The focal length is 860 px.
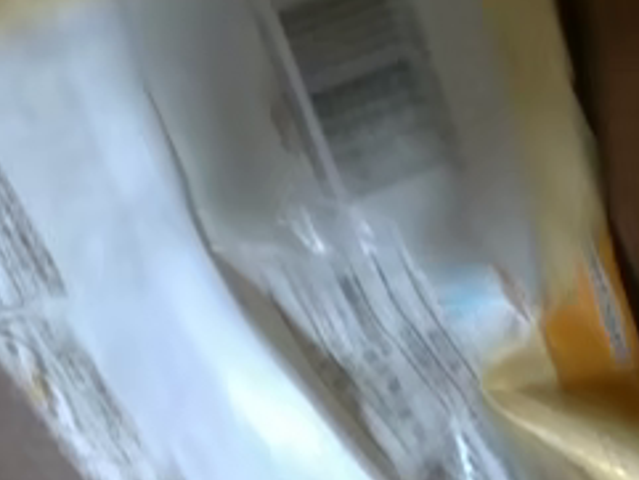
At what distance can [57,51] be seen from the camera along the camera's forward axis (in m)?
0.140

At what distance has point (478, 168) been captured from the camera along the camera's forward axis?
0.149 metres

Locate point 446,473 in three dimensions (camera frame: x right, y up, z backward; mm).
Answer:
(24, -44, -162)

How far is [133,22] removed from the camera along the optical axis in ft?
0.450

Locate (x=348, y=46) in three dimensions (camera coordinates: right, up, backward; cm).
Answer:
(0.5, 3.1, -14.0)

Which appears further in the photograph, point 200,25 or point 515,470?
point 515,470

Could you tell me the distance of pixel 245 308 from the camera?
0.153 metres

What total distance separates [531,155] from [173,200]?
0.063m

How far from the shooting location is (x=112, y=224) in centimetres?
15.1

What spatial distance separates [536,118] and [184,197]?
0.205 feet

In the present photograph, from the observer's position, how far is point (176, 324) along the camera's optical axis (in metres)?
0.157

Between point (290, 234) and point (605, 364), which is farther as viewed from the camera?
point (605, 364)

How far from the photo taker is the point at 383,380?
0.156m

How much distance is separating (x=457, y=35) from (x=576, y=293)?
54mm

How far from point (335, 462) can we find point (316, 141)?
6.2 centimetres

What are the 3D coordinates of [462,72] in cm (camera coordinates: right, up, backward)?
(2.4, 2.8, -14.5)

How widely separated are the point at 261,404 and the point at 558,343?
0.187 feet

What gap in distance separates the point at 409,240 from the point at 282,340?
0.096ft

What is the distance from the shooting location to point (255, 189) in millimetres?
145

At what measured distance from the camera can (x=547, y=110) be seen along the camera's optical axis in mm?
152

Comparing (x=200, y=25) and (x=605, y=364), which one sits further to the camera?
(x=605, y=364)
